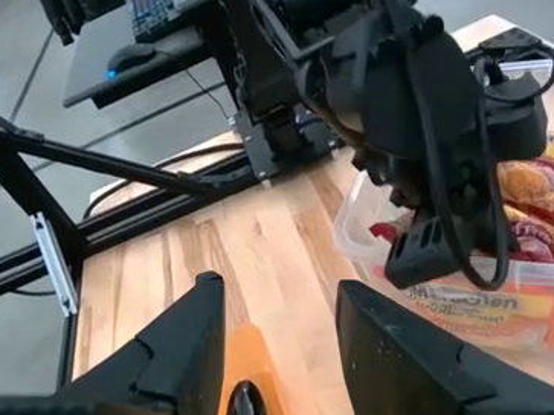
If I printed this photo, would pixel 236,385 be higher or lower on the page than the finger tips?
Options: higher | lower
lower
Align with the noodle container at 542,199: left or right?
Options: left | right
right
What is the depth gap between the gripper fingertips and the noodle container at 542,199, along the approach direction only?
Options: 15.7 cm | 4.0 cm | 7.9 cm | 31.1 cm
31.1 cm
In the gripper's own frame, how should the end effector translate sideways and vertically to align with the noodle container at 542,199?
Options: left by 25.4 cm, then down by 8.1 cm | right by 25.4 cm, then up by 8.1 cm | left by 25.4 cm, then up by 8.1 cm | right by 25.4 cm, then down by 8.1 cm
right by 25.4 cm, then down by 8.1 cm
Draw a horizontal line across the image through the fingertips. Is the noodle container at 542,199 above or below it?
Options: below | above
above
